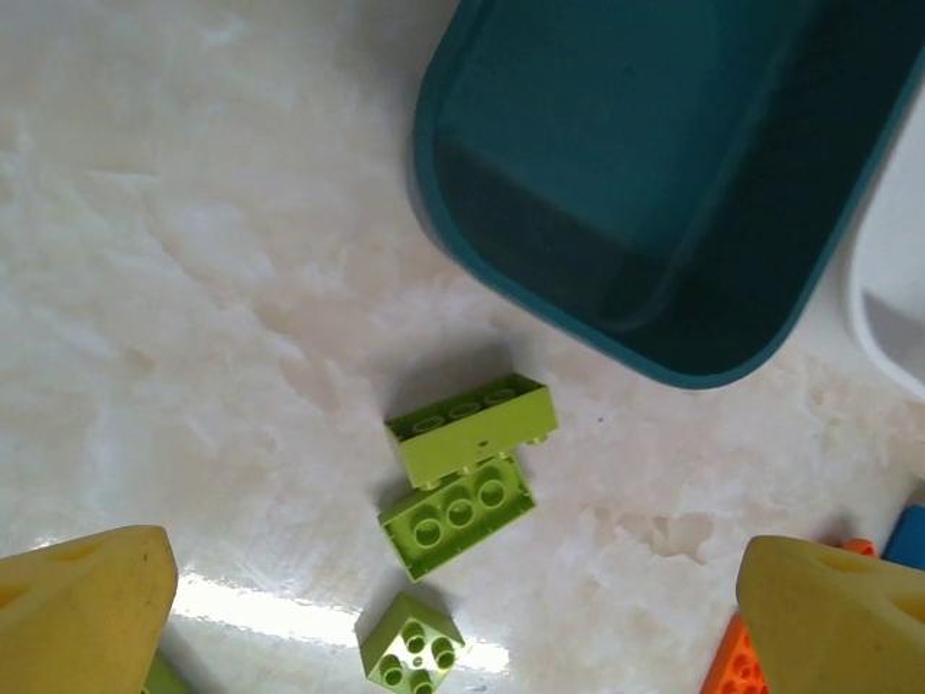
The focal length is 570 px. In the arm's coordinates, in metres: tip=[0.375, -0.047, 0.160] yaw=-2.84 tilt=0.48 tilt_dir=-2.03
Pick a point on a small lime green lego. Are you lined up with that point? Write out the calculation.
Small lime green lego: at (162, 673)
Spot straight below the gripper: (333, 396)
Gap right in the image ≈ -0.069 m
Gap up in the image ≈ -0.104 m
Image right, in the arm's axes = (cos(yaw), sin(yaw)) = (cos(-2.84), sin(-2.84)) = (-0.955, -0.297)
Image up, in the arm's axes = (-sin(yaw), cos(yaw)) = (0.297, -0.955)
Move = gap right × image right + gap up × image up = -0.069 × (-0.955, -0.297) + (-0.104) × (0.297, -0.955) = (0.035, 0.120) m
Goal = tip + move = (0.375, -0.047) + (0.035, 0.120) = (0.410, 0.073) m
Length of the move = √(0.035² + 0.120²) = 0.125 m
Lined up (within 0.02 m)? 0.125 ≥ 0.02, so no
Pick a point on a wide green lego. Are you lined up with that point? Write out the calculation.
Wide green lego: at (451, 434)
Spot straight below the gripper: (333, 396)
Gap right in the image ≈ 0.039 m
Gap up in the image ≈ -0.011 m
Image right, in the arm's axes = (cos(yaw), sin(yaw)) = (cos(-2.84), sin(-2.84)) = (-0.955, -0.297)
Image up, in the arm's axes = (-sin(yaw), cos(yaw)) = (0.297, -0.955)
Move = gap right × image right + gap up × image up = 0.039 × (-0.955, -0.297) + (-0.011) × (0.297, -0.955) = (-0.041, -0.001) m
Goal = tip + move = (0.375, -0.047) + (-0.041, -0.001) = (0.334, -0.048) m
Length of the move = √((-0.041)² + (-0.001)²) = 0.041 m
Lined up (within 0.02 m)? 0.041 ≥ 0.02, so no
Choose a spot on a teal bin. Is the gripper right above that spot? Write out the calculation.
Teal bin: at (651, 169)
Spot straight below the gripper: (333, 396)
Gap right in the image ≈ 0.143 m
Gap up in the image ≈ 0.098 m
Image right, in the arm's axes = (cos(yaw), sin(yaw)) = (cos(-2.84), sin(-2.84)) = (-0.955, -0.297)
Image up, in the arm's axes = (-sin(yaw), cos(yaw)) = (0.297, -0.955)
Move = gap right × image right + gap up × image up = 0.143 × (-0.955, -0.297) + 0.098 × (0.297, -0.955) = (-0.107, -0.136) m
Goal = tip + move = (0.375, -0.047) + (-0.107, -0.136) = (0.268, -0.183) m
Length of the move = √((-0.107)² + (-0.136)²) = 0.173 m
Lined up (within 0.02 m)? 0.173 ≥ 0.02, so no
